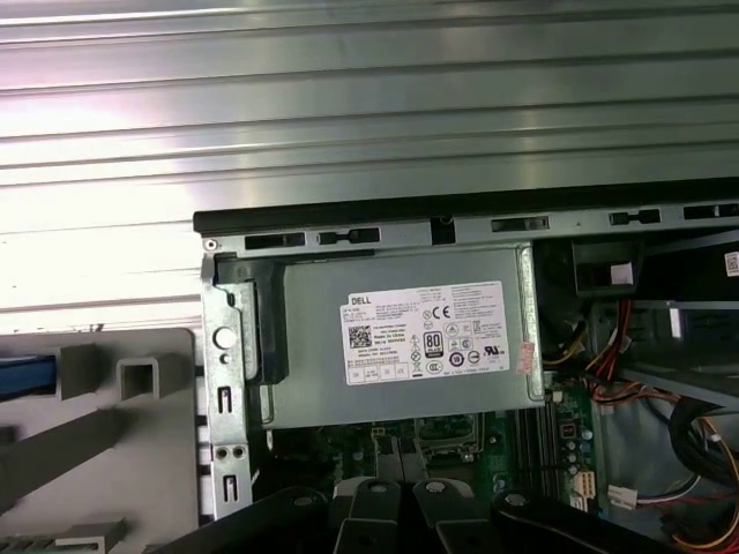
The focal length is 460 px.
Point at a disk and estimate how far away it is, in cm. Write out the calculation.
Location: (22, 375)
Opposite edges: (26, 357), (29, 394)
Apparent size = sqrt((29 - 26)^2 + (394 - 357)^2) = 37 px
Physical size: about 2.5 cm
Distance = focal length * physical size / apparent size = 460 * 2.5 / 37 = 31.1 cm
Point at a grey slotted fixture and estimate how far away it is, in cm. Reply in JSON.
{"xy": [128, 391], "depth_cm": 32.8}
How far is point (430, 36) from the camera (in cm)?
38.6
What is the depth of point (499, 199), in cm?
20.9
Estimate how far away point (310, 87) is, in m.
0.382
